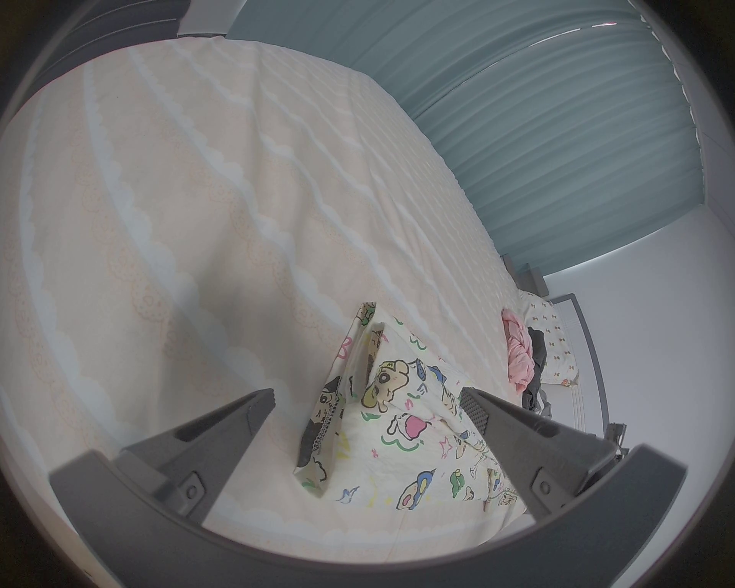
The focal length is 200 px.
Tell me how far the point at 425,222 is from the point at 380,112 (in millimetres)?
453

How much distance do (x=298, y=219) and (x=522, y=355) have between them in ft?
2.28

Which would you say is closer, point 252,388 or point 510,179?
point 252,388

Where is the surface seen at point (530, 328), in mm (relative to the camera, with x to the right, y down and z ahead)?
(771, 162, 767)

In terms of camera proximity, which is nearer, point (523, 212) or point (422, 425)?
point (422, 425)

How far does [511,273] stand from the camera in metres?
1.47

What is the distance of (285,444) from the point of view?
9.8 cm

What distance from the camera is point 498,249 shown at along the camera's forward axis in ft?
4.72

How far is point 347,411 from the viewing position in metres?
0.12

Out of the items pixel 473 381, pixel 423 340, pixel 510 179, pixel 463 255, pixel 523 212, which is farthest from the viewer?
pixel 523 212

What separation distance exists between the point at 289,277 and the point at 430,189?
1.648ft

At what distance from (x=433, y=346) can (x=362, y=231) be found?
0.17 m

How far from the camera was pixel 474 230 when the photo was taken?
759mm

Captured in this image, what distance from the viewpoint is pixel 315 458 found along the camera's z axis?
0.10 m

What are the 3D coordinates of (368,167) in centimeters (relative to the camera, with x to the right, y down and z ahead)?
(0.2, -19.4, 27.4)

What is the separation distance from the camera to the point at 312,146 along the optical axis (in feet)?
0.67

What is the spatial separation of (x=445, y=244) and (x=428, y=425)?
1.165 ft

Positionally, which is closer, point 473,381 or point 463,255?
point 473,381

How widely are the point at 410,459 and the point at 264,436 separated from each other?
11.2 centimetres

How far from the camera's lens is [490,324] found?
48.5 cm

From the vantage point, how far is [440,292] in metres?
0.31

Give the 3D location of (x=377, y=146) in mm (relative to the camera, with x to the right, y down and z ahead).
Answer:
(21, -302, 346)

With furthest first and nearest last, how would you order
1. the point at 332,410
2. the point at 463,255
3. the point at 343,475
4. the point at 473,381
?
1. the point at 463,255
2. the point at 473,381
3. the point at 332,410
4. the point at 343,475
